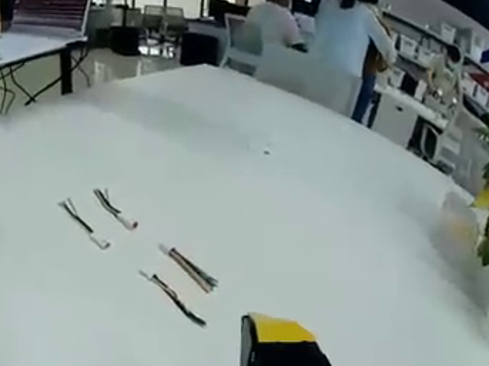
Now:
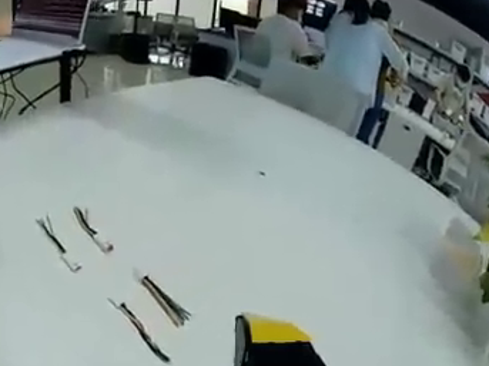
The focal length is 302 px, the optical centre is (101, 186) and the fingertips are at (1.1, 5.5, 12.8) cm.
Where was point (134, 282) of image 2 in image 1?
[162, 255]
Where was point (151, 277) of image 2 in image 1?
[177, 249]
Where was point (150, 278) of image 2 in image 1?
[176, 250]
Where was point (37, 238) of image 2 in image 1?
[62, 220]
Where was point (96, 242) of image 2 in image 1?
[120, 221]
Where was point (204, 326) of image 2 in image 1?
[229, 293]
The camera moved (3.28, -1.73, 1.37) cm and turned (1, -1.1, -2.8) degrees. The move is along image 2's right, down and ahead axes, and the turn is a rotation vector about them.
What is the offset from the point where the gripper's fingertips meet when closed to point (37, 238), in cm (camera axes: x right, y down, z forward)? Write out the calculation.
Same point in image 1: (62, 220)
Lens distortion: small
With the camera's turn undone = (62, 220) rotated by (-1, 1.1, 2.8) degrees = (66, 223)
Shift in x = 66 − 37 = 29 px
Pixels from centre = 66 − 101 = -35 px
Depth = (focal length × move right − pixels from centre × move ahead) ÷ shift = (302 × 3.28 − (-35) × 1.37) ÷ 29 = (990.56 − (-47.95)) ÷ 29 = 1038.51 ÷ 29 = 35.8 cm
Right of the camera ≈ -7.8 cm
Down from the camera ≈ 6.4 cm
From the fingertips = (right, down, depth) − fingertips = (-7.8, 6.4, 35.8) − (1.1, 5.5, 12.8) = (-8.9, 0.9, 23.0) cm
Would the fingertips close on that exact spot? no
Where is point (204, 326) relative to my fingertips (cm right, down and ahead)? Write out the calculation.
Same point in image 1: (229, 293)
Lens distortion: too large to triangulate
Depth ≈ 26.3 cm
Right of the camera ≈ 10.2 cm
Down from the camera ≈ 13.9 cm
From the fingertips = (right, down, depth) − fingertips = (10.2, 13.9, 26.3) − (1.1, 5.5, 12.8) = (9.1, 8.4, 13.5) cm
Would the fingertips close on that exact spot? no
